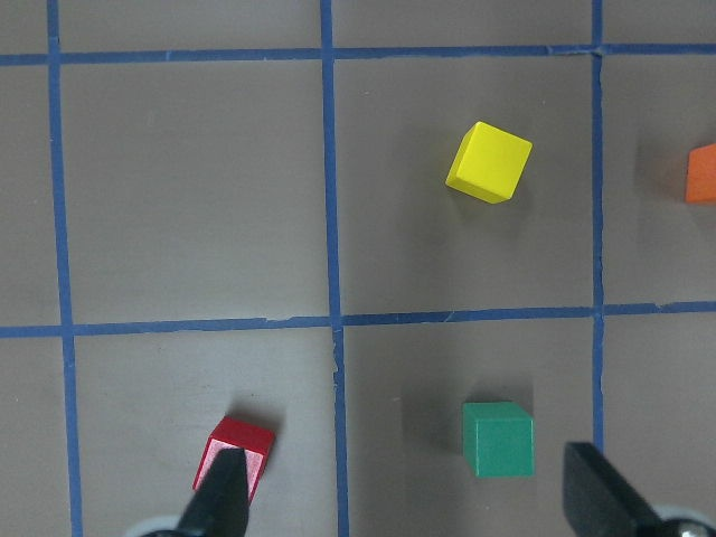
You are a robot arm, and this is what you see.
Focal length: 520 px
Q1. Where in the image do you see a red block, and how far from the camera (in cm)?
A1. (248,433), 45.9 centimetres

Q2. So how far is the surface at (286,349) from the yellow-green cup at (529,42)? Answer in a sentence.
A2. I can't answer that: there isn't a yellow-green cup in the photo.

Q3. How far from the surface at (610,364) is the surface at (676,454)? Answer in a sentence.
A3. My estimate is 10.8 centimetres.

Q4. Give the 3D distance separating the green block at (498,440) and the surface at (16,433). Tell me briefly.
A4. Just about 42.9 centimetres.

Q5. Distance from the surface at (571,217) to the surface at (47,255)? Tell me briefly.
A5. Best guess: 47.5 centimetres.

